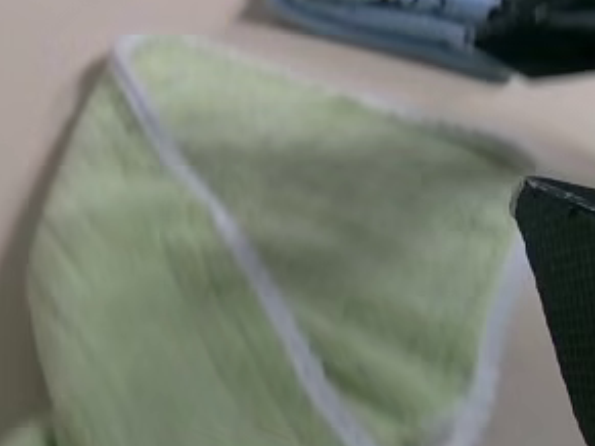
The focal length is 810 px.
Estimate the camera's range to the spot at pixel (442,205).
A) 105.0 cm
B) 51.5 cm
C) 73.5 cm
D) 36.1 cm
D
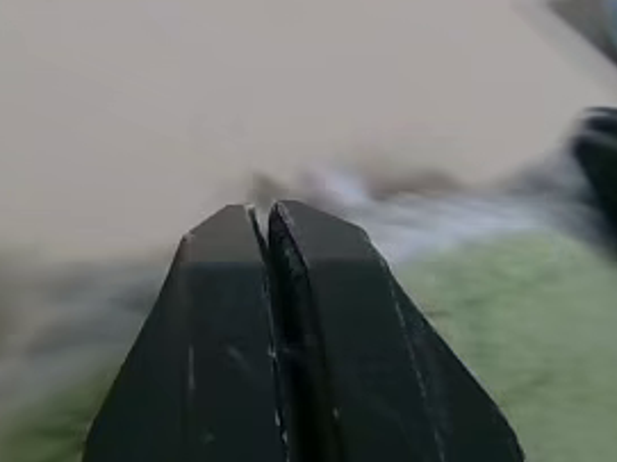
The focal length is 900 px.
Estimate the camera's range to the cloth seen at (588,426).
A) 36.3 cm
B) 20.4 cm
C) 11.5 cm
C
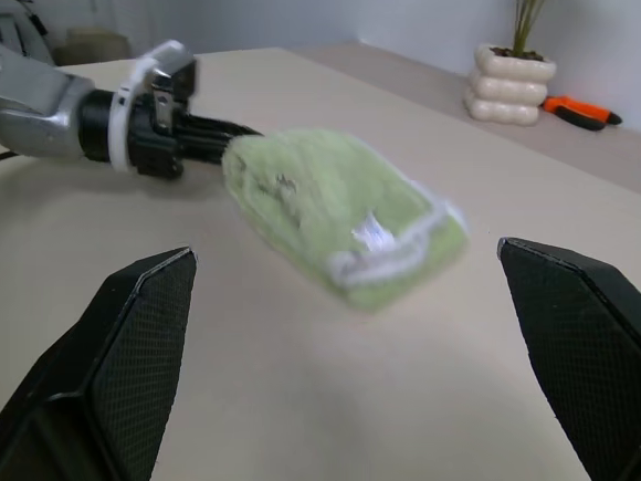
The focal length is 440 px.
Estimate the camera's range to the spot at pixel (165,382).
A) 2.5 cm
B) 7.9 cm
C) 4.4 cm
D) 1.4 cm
B
